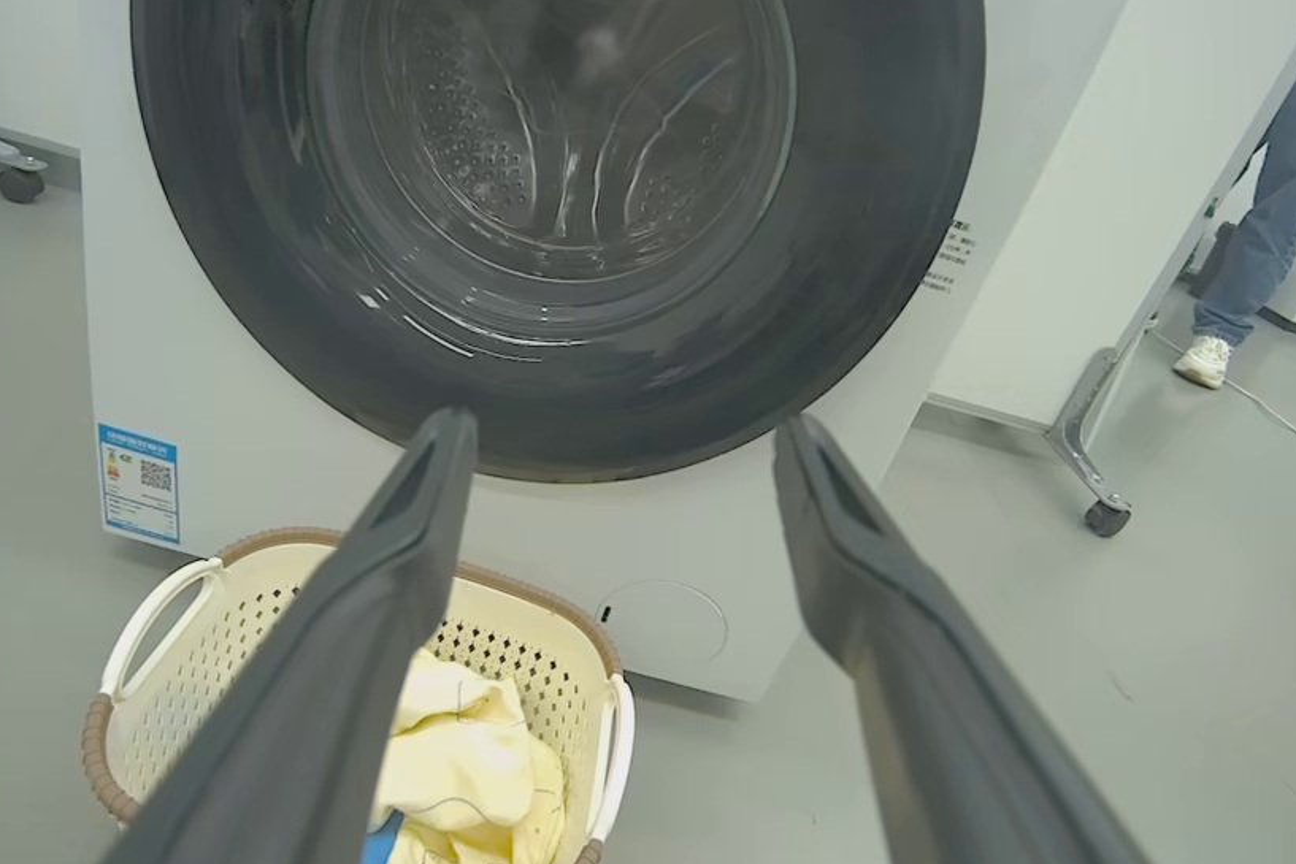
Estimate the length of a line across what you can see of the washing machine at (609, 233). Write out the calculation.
Physical size ≈ 61.0 cm
Edge pixels: (86, 233), (977, 233)
Apparent size = 977 − 86 = 891 px
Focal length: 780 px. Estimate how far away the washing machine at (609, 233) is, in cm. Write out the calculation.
Distance = focal length × physical size / apparent size = 780 × 61.0 / 891 = 53.4 cm
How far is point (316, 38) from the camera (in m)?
0.485
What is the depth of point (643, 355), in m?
0.528
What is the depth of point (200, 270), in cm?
54.4
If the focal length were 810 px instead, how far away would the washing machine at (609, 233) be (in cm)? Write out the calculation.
Distance = focal length × physical size / apparent size = 810 × 61.0 / 891 = 55.5 cm
